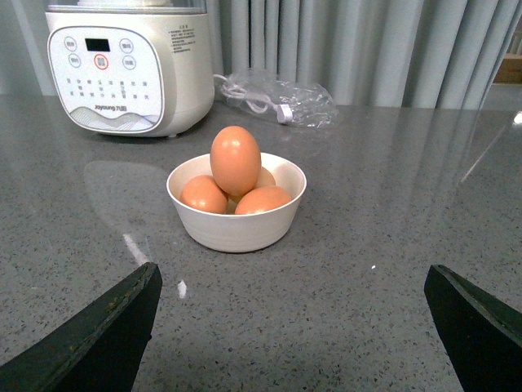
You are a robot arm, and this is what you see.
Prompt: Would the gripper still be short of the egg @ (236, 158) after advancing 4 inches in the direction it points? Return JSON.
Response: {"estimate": true}

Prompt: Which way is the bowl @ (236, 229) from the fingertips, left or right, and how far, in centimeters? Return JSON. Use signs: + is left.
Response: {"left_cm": 2.7}

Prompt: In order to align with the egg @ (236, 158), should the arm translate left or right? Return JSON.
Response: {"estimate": "left"}

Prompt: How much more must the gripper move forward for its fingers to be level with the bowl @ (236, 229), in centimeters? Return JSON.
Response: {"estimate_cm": 12.2}

